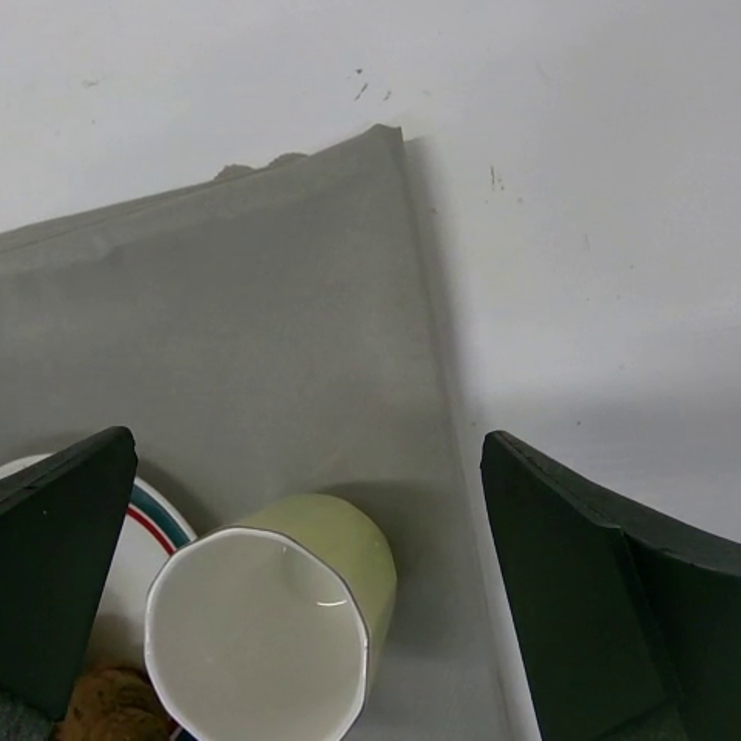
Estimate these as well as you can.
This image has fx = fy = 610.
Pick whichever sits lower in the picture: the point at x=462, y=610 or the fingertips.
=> the point at x=462, y=610
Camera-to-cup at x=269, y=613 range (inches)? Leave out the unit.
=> 10.9
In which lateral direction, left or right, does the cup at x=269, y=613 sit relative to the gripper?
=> left
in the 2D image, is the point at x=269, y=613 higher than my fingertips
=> no
